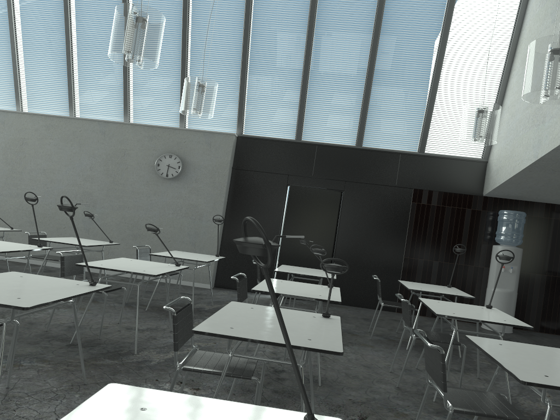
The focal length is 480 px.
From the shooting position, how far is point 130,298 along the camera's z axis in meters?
6.20

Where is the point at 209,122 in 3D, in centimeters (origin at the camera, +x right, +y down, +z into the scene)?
(-118, -146, 811)

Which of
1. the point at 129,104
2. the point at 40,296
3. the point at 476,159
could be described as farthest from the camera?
the point at 129,104

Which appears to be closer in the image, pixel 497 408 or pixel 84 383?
pixel 497 408

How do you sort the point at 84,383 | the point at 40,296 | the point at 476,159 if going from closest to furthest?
the point at 40,296 → the point at 84,383 → the point at 476,159

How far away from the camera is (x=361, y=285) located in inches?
305

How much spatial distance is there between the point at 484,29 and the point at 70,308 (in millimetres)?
6706

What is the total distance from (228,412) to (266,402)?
2.01 meters

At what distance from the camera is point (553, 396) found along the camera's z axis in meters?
4.18

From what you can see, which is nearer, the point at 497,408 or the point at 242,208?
the point at 497,408

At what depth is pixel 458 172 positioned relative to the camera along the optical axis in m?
7.63

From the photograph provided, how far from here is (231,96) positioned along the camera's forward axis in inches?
313

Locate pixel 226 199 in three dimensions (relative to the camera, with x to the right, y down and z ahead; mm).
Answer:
(-877, -175, 7973)

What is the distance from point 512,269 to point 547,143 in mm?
2275

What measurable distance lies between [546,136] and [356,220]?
3061mm

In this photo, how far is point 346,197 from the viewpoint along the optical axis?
25.7 feet

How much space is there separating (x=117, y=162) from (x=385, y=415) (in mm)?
6253

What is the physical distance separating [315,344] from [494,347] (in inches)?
43.8

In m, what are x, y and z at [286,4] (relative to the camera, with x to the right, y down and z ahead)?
(0.10, -3.15, 7.45)

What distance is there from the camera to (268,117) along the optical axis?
7.92m

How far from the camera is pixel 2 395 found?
9.32 ft

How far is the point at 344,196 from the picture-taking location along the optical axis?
782 cm
